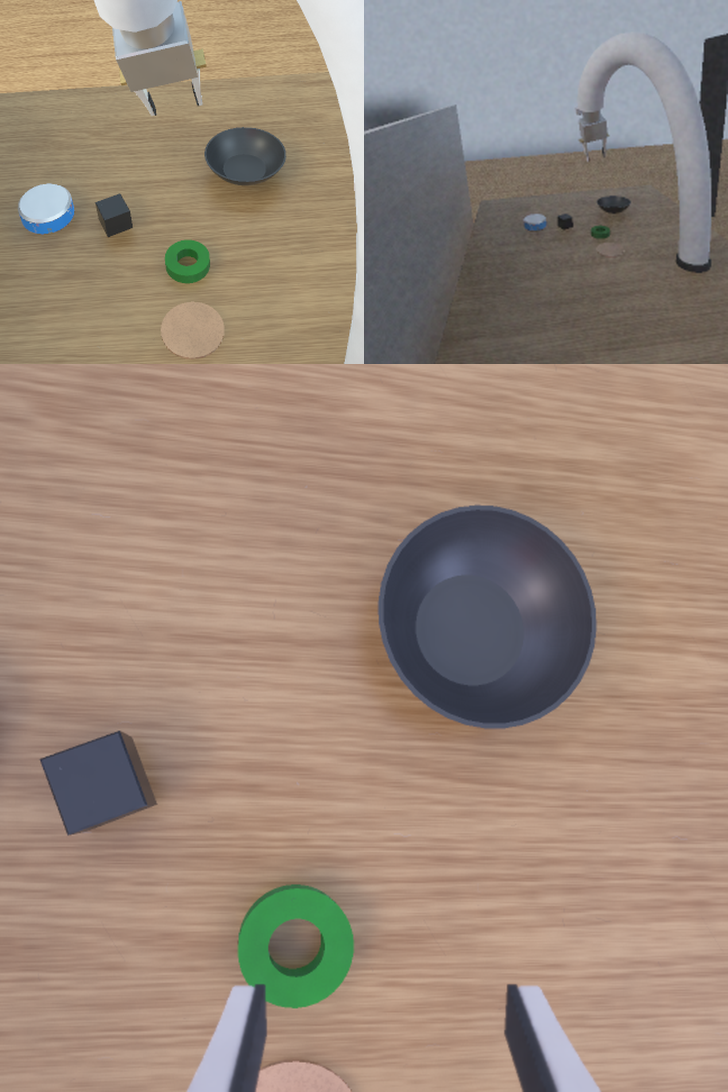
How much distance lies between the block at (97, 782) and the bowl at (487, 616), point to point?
Close to 25.6 centimeters.

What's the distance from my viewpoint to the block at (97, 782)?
Its depth is about 34.5 centimeters.

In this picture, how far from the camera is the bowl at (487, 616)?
That's 43.4 centimeters.

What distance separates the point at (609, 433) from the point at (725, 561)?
That's roughly 12.1 centimeters.

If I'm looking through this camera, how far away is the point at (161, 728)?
39.4 centimeters.

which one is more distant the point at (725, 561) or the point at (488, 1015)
I think the point at (725, 561).

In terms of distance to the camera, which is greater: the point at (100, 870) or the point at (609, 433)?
The point at (609, 433), by depth.

